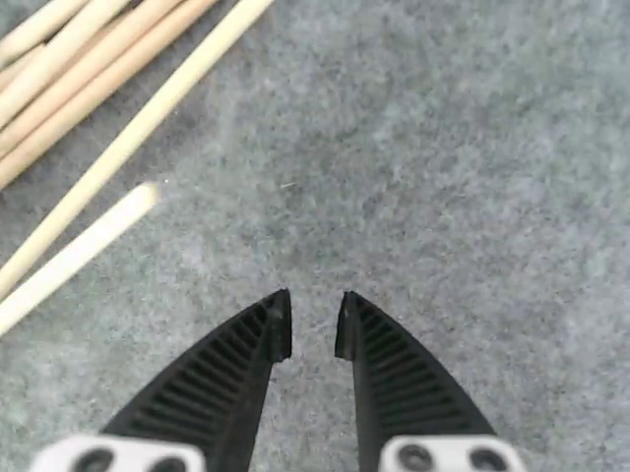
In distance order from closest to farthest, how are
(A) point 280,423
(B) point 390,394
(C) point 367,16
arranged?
(B) point 390,394 → (C) point 367,16 → (A) point 280,423

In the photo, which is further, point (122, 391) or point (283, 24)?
point (122, 391)

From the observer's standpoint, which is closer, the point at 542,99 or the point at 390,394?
the point at 390,394

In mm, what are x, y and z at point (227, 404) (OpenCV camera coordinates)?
(-17, 34, 90)

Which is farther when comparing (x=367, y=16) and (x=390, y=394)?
(x=367, y=16)

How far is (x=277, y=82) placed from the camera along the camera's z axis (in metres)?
0.120

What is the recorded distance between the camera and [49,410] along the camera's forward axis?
0.152 m

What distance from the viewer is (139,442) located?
7.4cm

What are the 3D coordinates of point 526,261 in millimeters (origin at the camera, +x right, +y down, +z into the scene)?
(61, 8, 128)

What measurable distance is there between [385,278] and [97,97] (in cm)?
9.5

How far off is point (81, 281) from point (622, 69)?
0.536ft

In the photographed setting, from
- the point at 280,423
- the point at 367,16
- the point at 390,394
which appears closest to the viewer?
the point at 390,394

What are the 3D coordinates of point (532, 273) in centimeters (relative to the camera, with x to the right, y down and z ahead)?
(6.3, 1.2, 12.8)

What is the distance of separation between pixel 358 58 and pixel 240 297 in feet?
0.251

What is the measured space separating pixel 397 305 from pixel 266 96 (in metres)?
0.071

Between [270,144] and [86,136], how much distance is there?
0.173 ft

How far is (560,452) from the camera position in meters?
0.141

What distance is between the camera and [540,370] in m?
0.135

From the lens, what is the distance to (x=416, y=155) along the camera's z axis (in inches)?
4.82

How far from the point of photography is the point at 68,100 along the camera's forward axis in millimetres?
124

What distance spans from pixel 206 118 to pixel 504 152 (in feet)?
0.269

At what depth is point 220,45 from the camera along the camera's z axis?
11.7cm

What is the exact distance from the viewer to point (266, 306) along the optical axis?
119mm
